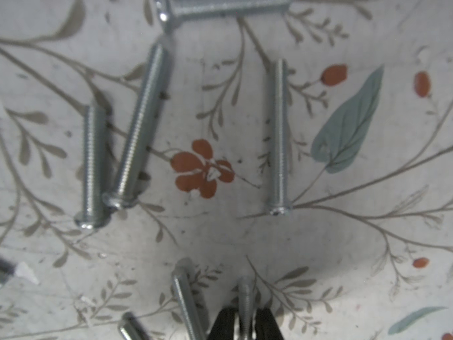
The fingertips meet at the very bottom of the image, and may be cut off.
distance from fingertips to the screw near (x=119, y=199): 6.8 centimeters
